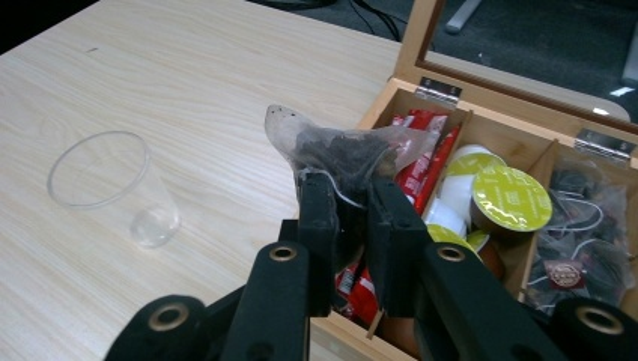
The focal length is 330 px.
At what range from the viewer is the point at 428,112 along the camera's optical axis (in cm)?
27.9

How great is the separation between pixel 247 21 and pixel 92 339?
463 millimetres

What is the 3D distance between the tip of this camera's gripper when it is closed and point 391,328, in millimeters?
140

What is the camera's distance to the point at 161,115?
402 mm

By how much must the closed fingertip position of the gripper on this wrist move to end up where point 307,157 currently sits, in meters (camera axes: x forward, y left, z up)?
(0.014, 0.013, 0.015)

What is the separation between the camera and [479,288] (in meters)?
0.061

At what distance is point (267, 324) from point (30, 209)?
394mm

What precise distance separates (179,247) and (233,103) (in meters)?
0.194

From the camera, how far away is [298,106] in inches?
15.88

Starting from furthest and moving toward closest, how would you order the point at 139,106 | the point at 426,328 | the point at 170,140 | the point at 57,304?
the point at 139,106 > the point at 170,140 > the point at 57,304 > the point at 426,328

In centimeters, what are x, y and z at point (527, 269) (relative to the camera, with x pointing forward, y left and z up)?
(20.6, -13.2, -5.7)

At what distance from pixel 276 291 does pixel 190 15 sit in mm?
588

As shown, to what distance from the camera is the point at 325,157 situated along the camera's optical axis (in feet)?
0.409

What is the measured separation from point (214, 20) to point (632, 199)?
1.840 feet

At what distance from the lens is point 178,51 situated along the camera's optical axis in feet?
1.557

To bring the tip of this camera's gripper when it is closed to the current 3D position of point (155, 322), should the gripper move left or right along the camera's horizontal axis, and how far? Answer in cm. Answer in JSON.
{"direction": "left", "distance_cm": 3.7}

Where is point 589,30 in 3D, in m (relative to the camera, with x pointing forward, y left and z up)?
(1.588, -1.322, 0.730)

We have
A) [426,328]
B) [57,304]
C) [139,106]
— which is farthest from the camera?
[139,106]

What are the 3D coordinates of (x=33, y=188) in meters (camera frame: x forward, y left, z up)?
(0.343, 0.301, -0.009)

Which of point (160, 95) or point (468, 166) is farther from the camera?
point (160, 95)

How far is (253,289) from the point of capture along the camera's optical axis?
6.1 centimetres

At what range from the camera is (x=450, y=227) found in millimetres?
240

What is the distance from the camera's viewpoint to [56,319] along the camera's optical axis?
0.267m

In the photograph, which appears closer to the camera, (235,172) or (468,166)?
(468,166)

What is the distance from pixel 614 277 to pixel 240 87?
0.408 m

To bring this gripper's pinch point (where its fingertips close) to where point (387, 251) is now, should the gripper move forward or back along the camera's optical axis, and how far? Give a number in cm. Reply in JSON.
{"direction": "back", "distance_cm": 3.5}
